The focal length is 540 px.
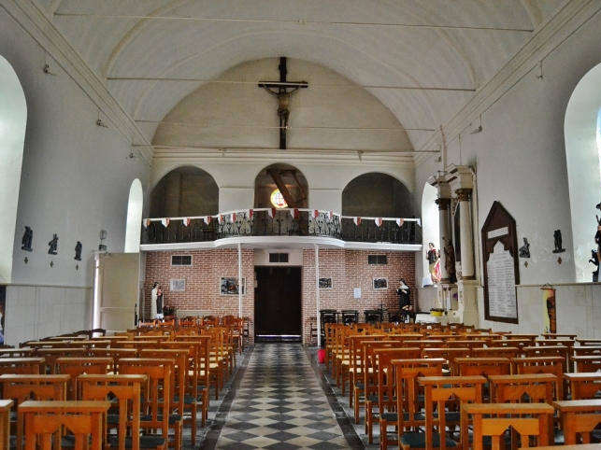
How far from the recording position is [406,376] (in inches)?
174

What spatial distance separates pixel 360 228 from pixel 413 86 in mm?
5809

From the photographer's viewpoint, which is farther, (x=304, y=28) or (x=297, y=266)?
(x=297, y=266)

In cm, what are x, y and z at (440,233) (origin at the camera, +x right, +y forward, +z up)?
(408, 1569, -26)

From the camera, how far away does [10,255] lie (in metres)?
9.09

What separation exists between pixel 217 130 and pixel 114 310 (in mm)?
8579

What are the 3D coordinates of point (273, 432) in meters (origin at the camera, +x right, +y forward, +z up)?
(-0.31, 6.06, -2.35)

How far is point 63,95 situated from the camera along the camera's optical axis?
11.1 meters

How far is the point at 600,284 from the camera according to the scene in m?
8.65

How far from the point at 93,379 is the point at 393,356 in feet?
10.2

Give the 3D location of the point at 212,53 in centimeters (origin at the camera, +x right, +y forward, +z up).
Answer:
(-281, 1708, 549)

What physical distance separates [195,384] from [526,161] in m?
8.56

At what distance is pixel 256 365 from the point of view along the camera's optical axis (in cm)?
1214

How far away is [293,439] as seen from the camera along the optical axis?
577 centimetres

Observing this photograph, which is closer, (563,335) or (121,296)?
(563,335)

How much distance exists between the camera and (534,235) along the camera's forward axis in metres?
11.1

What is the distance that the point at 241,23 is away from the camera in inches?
631

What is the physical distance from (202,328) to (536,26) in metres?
8.89

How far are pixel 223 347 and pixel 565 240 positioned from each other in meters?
6.70

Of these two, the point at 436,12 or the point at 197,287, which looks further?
the point at 197,287

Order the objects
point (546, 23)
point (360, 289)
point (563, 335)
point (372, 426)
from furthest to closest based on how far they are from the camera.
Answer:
1. point (360, 289)
2. point (546, 23)
3. point (563, 335)
4. point (372, 426)

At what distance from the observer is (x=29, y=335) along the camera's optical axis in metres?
9.49

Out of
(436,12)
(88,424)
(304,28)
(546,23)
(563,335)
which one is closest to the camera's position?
(88,424)
